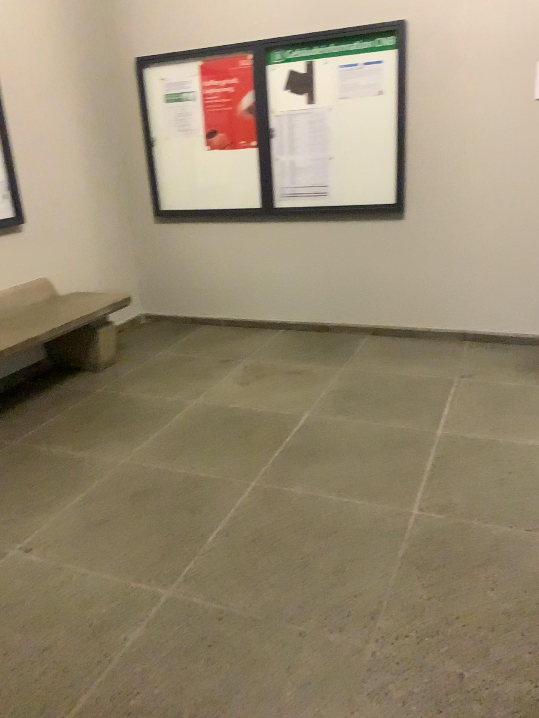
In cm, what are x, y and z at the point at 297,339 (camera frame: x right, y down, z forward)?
(21, -9, 432)

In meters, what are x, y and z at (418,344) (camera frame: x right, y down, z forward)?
(1.02, -0.04, 4.05)

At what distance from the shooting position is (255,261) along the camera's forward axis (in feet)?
14.9

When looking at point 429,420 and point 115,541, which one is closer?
point 115,541

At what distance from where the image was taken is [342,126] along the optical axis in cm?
396

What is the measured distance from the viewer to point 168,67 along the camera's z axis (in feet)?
14.1

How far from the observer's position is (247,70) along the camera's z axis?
4.08 meters

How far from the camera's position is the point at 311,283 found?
174 inches

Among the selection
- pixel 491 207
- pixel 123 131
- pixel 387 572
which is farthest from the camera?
pixel 123 131

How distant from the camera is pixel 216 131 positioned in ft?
14.1

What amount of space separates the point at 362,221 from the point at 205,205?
122 cm

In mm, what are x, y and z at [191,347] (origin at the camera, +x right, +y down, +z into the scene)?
(-556, -24, 4293)

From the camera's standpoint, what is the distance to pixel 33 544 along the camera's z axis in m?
2.24

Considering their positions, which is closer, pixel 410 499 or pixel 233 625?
pixel 233 625

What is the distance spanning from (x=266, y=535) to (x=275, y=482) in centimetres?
36

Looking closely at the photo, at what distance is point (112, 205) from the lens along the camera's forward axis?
4.67m

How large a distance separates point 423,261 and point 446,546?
7.83 feet

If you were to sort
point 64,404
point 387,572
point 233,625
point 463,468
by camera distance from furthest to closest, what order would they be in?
point 64,404
point 463,468
point 387,572
point 233,625

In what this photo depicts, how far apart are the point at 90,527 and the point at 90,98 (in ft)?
10.7

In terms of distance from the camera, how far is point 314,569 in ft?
6.63

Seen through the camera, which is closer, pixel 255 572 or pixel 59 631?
pixel 59 631

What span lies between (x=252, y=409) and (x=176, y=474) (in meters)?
0.70

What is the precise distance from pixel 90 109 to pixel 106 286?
4.24 feet
